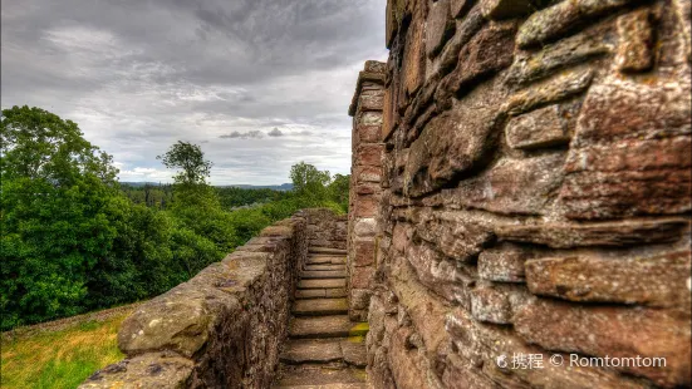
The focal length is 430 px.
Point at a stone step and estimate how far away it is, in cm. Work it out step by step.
Pixel: (325, 351)
Endpoints: (281, 353), (366, 351)
Size in pixels = √((366 − 281)² + (353 − 351)²) = 85 px
Real size ≈ 75.0 cm
Depth = focal length × real size / size in pixels = 430 × 75.0 / 85 = 379.4 cm
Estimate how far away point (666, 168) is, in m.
2.086
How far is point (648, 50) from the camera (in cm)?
209.4
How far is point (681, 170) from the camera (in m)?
2.077
